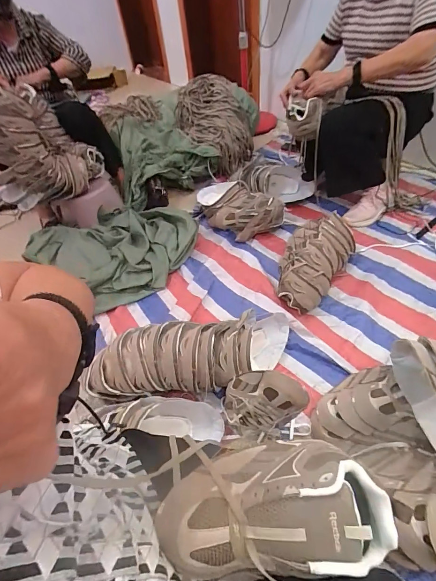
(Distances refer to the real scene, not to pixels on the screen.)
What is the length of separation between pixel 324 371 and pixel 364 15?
1.201m

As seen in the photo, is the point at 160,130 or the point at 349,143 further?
the point at 160,130

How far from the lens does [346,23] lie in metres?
1.138

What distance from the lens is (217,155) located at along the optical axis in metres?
1.560

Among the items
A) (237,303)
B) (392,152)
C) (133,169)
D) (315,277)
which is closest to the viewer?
(315,277)

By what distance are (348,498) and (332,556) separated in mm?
53

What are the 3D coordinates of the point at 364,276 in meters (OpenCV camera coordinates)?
(0.506, -0.048, 1.084)

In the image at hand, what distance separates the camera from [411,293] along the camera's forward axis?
1.033 m

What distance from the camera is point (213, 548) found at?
0.315 metres

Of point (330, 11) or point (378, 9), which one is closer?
point (378, 9)

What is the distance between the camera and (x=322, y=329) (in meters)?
0.953

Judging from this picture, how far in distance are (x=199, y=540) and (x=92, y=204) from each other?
1.398 m

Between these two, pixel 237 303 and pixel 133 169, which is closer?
pixel 237 303

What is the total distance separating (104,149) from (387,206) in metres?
1.220

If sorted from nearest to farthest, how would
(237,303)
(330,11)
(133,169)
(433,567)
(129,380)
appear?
(433,567)
(129,380)
(237,303)
(133,169)
(330,11)

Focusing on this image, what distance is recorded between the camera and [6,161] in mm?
1096

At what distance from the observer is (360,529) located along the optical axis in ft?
0.990

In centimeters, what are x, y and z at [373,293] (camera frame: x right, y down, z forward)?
(51.0, 1.0, 102.7)

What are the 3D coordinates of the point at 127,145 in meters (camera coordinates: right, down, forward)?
(-0.448, -0.716, 1.546)

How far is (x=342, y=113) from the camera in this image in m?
1.164

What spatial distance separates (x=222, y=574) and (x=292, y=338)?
0.659 metres

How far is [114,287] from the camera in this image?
1148 mm

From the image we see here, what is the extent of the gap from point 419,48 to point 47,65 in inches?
55.50
